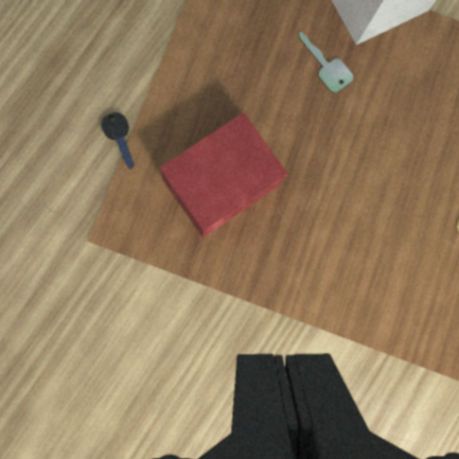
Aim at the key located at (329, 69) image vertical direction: Up
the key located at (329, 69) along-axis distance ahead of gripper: 32.2cm
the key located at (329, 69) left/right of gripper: Right
